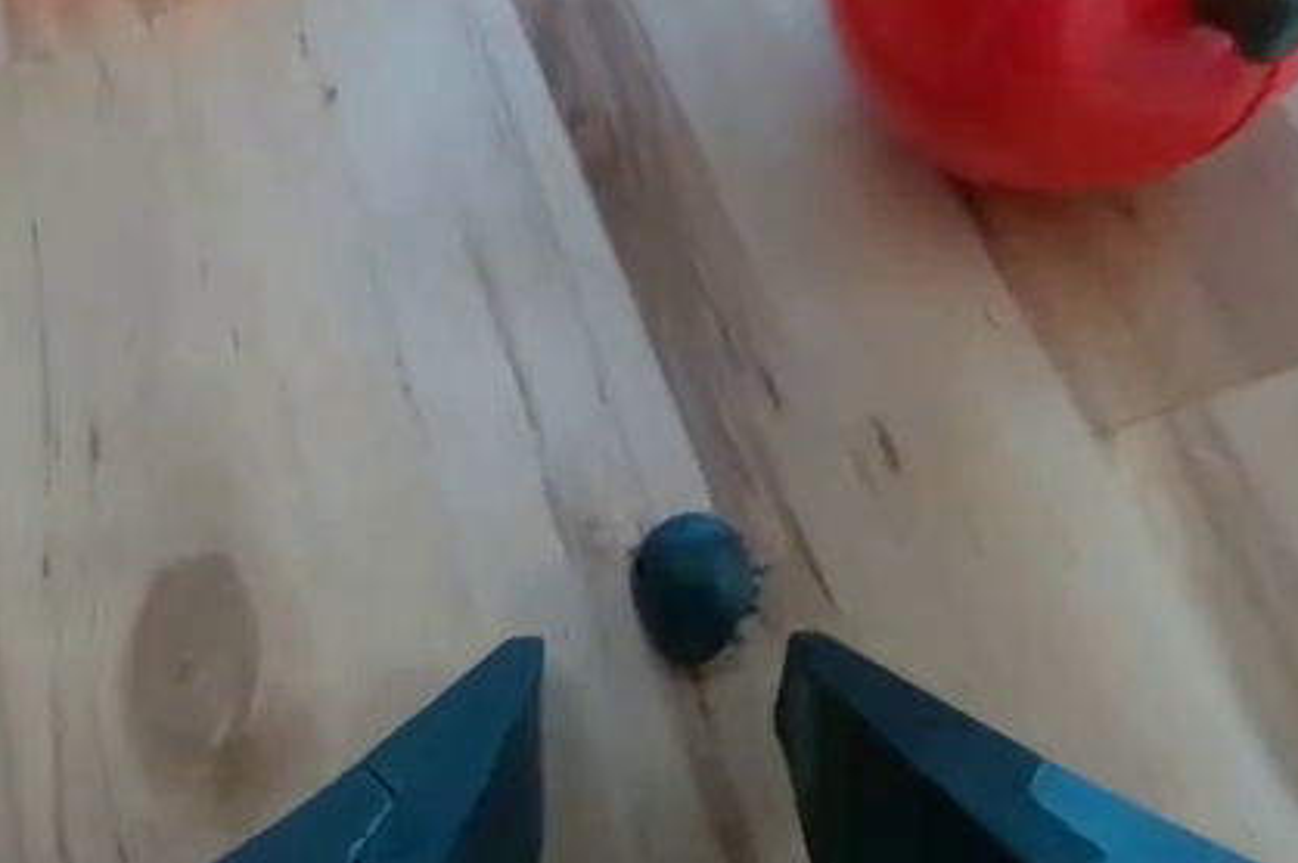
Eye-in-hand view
Operator: Tell me how far into the scene the small dark round berry sits, measured from the camera. No need to be exact.
Robot: 11 cm
